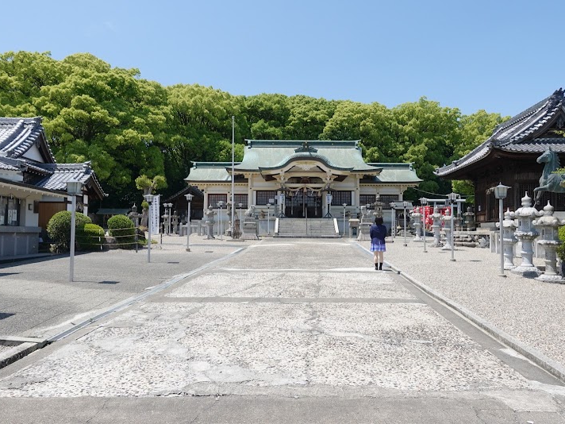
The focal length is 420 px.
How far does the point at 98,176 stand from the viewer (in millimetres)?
34379

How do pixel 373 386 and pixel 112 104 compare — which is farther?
pixel 112 104

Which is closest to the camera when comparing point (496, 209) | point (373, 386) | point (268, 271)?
point (373, 386)

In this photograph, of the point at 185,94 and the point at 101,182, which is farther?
the point at 185,94

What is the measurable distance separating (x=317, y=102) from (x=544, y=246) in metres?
46.6

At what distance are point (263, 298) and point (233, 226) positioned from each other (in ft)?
79.9

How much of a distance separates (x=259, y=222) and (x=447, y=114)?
86.3 ft

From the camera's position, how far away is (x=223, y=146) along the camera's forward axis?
1827 inches

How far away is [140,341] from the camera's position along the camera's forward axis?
515cm

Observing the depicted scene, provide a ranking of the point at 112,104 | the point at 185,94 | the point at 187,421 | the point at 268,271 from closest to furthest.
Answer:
the point at 187,421 → the point at 268,271 → the point at 112,104 → the point at 185,94

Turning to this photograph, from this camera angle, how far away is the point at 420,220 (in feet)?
97.9

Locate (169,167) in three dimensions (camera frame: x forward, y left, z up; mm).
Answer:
(46000, 12318, 4804)

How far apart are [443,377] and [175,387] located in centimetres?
249

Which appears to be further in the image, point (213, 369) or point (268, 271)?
point (268, 271)

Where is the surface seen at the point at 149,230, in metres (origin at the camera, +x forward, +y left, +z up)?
(14.42, 4.53, -0.64)

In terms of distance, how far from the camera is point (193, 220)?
143 ft

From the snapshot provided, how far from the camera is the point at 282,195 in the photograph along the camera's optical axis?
40.3 metres

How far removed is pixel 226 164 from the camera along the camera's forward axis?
43.4m

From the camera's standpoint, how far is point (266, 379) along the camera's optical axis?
3.91 meters

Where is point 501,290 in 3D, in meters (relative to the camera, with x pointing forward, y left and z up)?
(8.85, -4.68, -1.67)

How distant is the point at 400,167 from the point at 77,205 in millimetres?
30521

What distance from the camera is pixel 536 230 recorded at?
11995mm

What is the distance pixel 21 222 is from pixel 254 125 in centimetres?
3545
